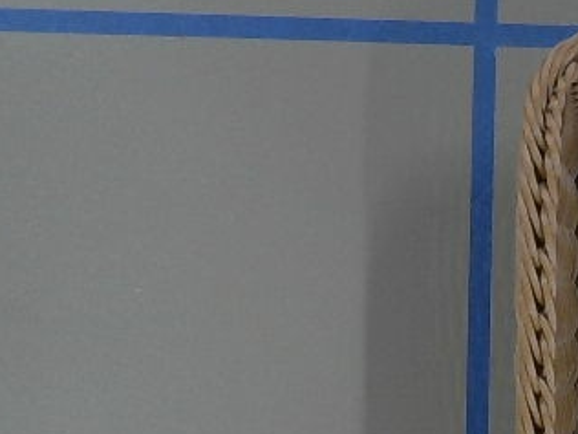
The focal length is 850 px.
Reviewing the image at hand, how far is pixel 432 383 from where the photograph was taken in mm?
369

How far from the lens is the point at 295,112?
381 mm

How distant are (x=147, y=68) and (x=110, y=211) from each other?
0.212ft

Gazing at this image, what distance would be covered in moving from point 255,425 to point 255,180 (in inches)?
4.26

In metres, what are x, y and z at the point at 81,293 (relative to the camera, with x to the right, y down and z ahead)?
(-0.091, 0.034, 0.380)

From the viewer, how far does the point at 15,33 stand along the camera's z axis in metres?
0.390

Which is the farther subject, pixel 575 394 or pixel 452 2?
pixel 452 2

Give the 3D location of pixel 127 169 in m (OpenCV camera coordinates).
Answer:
(-0.070, -0.020, 0.383)

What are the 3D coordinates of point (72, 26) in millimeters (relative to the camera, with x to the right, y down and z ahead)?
(-94, -82, 389)

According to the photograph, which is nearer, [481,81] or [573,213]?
[573,213]

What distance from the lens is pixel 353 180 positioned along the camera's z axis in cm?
37.7

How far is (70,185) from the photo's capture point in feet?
1.260

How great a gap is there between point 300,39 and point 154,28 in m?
0.064

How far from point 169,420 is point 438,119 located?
0.584ft

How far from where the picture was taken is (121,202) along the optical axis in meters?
0.382

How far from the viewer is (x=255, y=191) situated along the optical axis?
1.245 ft

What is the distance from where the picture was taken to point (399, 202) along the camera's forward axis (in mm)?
376

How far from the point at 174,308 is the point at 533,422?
0.164m

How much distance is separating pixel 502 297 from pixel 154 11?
7.79 inches

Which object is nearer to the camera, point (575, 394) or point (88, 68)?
point (575, 394)

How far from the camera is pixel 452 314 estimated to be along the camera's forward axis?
14.59 inches
